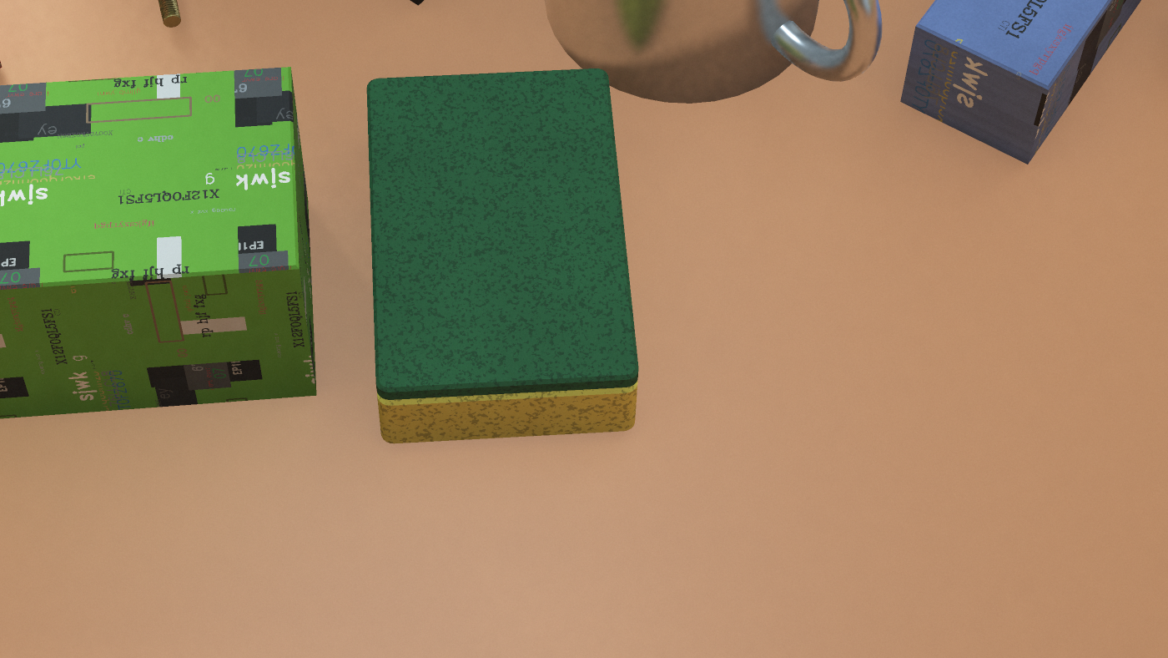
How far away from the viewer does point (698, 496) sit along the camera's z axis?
690 millimetres

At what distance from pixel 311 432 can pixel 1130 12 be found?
0.31 m

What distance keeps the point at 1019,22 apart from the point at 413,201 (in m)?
0.20

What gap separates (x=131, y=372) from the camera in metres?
0.69

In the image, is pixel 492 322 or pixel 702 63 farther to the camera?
pixel 702 63

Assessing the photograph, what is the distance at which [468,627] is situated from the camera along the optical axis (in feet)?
2.18

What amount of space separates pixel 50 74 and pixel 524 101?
16.0 cm

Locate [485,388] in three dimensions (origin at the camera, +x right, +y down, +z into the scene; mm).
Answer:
(-28, 17, 675)

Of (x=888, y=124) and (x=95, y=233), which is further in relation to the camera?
(x=888, y=124)

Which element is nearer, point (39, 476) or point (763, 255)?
point (39, 476)

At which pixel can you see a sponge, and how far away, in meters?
(499, 257), 0.698 meters

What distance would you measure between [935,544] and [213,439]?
21.0cm

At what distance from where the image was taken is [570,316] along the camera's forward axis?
2.254 feet

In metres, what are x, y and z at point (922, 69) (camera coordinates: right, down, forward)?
(0.106, -0.081, 0.755)

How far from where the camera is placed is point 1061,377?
0.71 metres

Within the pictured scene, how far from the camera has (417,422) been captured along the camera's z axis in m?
0.69

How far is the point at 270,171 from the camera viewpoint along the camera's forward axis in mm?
670

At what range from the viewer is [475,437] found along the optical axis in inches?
27.41
